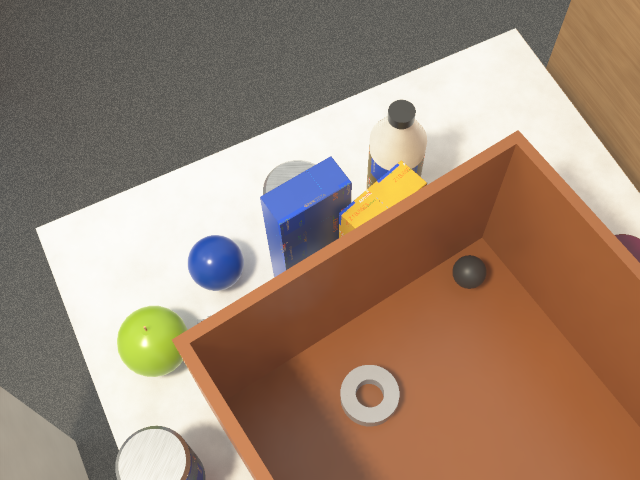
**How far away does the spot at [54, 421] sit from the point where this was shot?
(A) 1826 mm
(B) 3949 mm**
(A)

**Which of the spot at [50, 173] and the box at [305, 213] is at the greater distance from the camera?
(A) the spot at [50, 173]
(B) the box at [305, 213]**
(A)

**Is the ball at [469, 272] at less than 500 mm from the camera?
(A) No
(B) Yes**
(A)

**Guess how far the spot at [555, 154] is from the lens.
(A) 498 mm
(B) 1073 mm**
(B)

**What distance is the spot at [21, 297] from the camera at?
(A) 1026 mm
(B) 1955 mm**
(B)

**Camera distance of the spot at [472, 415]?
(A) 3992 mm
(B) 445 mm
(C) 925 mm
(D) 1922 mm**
(C)

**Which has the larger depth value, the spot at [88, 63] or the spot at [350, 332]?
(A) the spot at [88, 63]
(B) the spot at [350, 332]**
(A)

